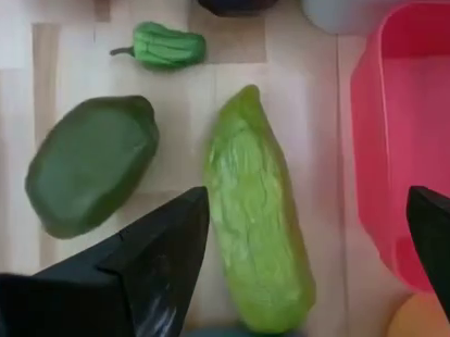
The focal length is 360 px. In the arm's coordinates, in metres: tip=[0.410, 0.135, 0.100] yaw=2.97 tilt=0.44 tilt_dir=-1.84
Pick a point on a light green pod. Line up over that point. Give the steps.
Light green pod: pixel (255, 212)
Spot straight below the gripper: (292, 191)
Gap right in the picture ≈ -0.018 m
Gap up in the picture ≈ -0.009 m
Picture right, in the arm's axes = (cos(yaw), sin(yaw)) = (cos(2.97), sin(2.97)) = (-0.985, 0.171)
Picture up, in the arm's axes = (-sin(yaw), cos(yaw)) = (-0.171, -0.985)
Move = gap right × picture right + gap up × picture up = -0.018 × (-0.985, 0.171) + (-0.009) × (-0.171, -0.985) = (0.019, 0.006) m
Target = tip + move = (0.410, 0.135) + (0.019, 0.006) = (0.429, 0.141) m
Distance to move = √(0.019² + 0.006²) = 0.01992 m
Lined up before the move (within 0.02 m)? 0.01992 < 0.02, so yes
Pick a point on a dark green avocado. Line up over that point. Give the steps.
Dark green avocado: pixel (92, 164)
Spot straight below the gripper: (292, 191)
Gap right in the picture ≈ -0.091 m
Gap up in the picture ≈ 0.013 m
Picture right, in the arm's axes = (cos(yaw), sin(yaw)) = (cos(2.97), sin(2.97)) = (-0.985, 0.171)
Picture up, in the arm's axes = (-sin(yaw), cos(yaw)) = (-0.171, -0.985)
Move = gap right × picture right + gap up × picture up = -0.091 × (-0.985, 0.171) + 0.013 × (-0.171, -0.985) = (0.087, -0.028) m
Target = tip + move = (0.410, 0.135) + (0.087, -0.028) = (0.497, 0.107) m
Distance to move = √(0.087² + (-0.028)²) = 0.091 m
Lined up before the move (within 0.02 m)? 0.091 ≥ 0.02, so no
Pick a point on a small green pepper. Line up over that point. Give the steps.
Small green pepper: pixel (165, 45)
Spot straight below the gripper: (292, 191)
Gap right in the picture ≈ -0.066 m
Gap up in the picture ≈ 0.077 m
Picture right, in the arm's axes = (cos(yaw), sin(yaw)) = (cos(2.97), sin(2.97)) = (-0.985, 0.171)
Picture up, in the arm's axes = (-sin(yaw), cos(yaw)) = (-0.171, -0.985)
Move = gap right × picture right + gap up × picture up = -0.066 × (-0.985, 0.171) + 0.077 × (-0.171, -0.985) = (0.052, -0.087) m
Target = tip + move = (0.410, 0.135) + (0.052, -0.087) = (0.462, 0.048) m
Distance to move = √(0.052² + (-0.087)²) = 0.101 m
Lined up before the move (within 0.02 m)? 0.101 ≥ 0.02, so no
